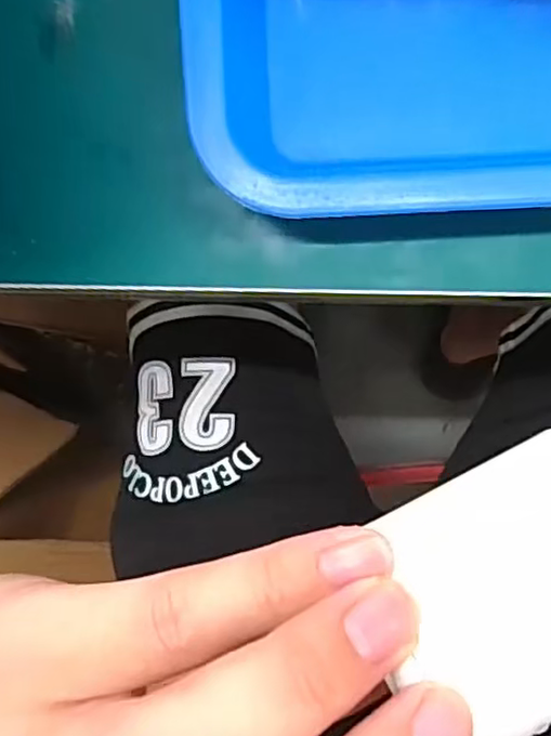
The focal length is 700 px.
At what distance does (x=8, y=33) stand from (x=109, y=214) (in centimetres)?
7.7

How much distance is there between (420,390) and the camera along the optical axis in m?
1.02

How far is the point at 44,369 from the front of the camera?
1130mm

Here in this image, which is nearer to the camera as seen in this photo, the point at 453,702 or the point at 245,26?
the point at 453,702

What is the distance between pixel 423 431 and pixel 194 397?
60.5 centimetres

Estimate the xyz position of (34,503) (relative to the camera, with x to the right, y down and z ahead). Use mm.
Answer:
(-323, 188, 989)

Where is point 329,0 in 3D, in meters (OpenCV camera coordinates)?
(0.021, -0.135, 0.268)

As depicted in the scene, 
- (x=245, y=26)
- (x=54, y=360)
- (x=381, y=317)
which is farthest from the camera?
(x=54, y=360)

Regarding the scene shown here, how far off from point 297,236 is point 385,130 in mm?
54

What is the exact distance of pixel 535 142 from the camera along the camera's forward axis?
0.27m

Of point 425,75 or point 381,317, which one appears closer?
point 425,75

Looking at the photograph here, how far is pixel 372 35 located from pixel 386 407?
793 mm

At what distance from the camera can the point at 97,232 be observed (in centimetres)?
29.6

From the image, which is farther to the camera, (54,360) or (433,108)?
(54,360)

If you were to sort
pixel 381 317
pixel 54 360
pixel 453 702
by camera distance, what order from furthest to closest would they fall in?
1. pixel 54 360
2. pixel 381 317
3. pixel 453 702

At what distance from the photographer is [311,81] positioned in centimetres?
27.5

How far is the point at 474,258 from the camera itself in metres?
0.26

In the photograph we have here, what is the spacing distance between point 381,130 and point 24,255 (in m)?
0.15

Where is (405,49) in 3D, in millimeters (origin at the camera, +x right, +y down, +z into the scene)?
(51, -121, 272)

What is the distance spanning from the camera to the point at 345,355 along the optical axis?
1.02m

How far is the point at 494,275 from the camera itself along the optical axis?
0.27 metres

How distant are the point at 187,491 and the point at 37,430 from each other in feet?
1.14

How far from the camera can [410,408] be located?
1.02 meters
